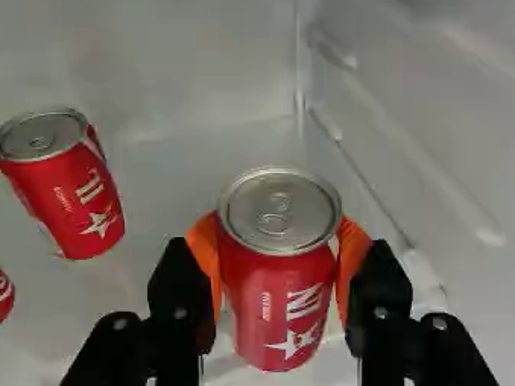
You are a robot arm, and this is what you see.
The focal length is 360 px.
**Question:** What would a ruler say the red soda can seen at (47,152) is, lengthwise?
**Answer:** 10.9 centimetres

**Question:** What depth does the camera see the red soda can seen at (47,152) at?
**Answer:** 22.3 centimetres

